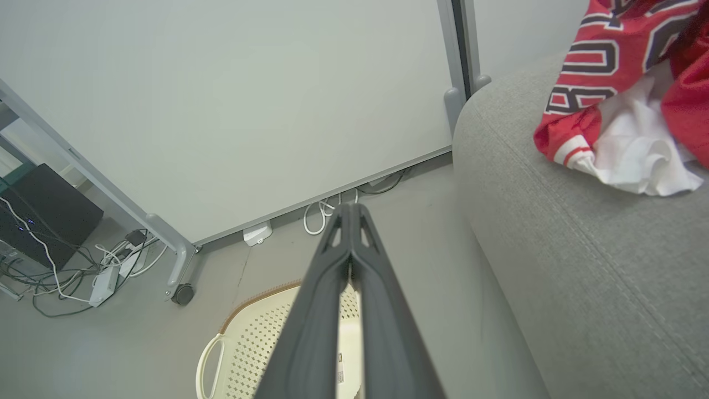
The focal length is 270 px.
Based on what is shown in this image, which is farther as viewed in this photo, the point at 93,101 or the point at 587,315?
the point at 93,101

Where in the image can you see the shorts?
(687, 94)

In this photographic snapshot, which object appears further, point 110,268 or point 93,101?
point 110,268

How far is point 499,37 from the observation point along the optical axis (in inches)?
23.60

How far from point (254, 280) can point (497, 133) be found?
727mm

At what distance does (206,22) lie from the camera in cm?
53.3

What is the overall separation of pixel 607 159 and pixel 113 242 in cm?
187.0

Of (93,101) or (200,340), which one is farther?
(200,340)

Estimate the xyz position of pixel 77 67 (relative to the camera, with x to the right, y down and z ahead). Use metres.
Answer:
(-0.600, -0.283, 0.554)

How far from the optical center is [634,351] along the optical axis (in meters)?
0.16

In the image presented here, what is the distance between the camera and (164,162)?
716 mm

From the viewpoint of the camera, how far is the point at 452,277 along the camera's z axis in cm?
57.2

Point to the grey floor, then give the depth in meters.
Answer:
[421, 260], 0.631 meters

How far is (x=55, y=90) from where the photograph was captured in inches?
22.67

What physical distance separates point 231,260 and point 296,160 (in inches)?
16.65

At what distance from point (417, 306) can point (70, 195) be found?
2068mm

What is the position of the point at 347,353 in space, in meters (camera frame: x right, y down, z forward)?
(-0.009, 0.300, 0.512)

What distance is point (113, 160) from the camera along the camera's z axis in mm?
699

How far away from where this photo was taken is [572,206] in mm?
220
